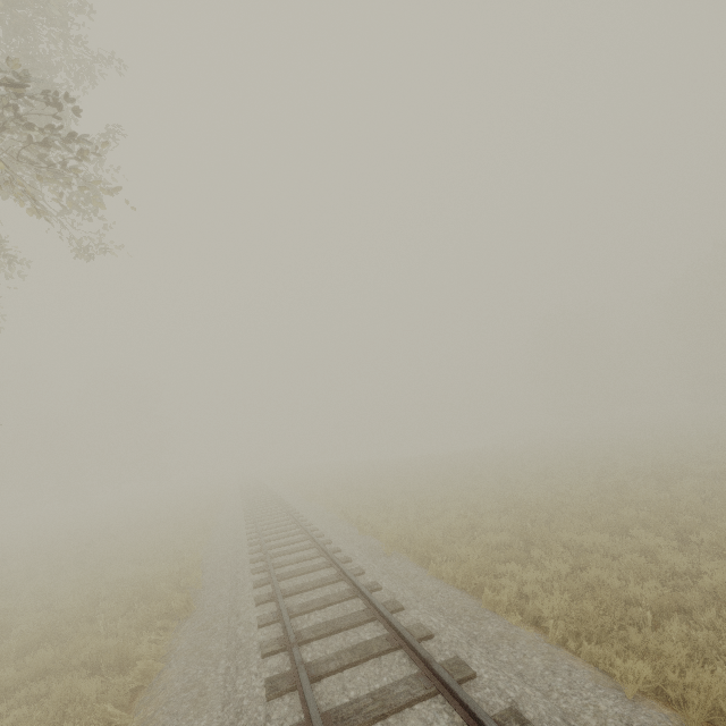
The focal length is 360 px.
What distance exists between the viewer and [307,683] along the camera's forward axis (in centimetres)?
458

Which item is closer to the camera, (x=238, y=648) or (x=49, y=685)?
(x=238, y=648)

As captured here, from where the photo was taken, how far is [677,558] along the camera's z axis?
7320 millimetres

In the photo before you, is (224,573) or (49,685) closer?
(49,685)

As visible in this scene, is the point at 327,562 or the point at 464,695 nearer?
the point at 464,695

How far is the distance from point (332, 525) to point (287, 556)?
12.7ft

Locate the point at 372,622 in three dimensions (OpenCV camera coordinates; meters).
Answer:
(0.17, 4.50, 6.30)

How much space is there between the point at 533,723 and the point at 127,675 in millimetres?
7221

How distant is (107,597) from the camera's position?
11.2 metres

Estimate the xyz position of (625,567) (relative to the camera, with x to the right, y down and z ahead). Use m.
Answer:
(5.56, 4.33, 7.68)

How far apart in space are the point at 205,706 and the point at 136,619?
5.06m

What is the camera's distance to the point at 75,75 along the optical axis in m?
10.5

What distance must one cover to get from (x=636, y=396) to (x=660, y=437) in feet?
106

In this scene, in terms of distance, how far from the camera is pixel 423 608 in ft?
21.6

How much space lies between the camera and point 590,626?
5719 millimetres

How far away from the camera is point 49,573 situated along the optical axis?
14461 mm

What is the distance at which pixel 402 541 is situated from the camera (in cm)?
1088

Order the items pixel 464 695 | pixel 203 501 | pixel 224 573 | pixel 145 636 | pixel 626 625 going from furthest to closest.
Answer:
pixel 203 501 > pixel 224 573 > pixel 145 636 > pixel 626 625 > pixel 464 695

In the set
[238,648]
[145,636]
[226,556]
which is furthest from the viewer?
[226,556]
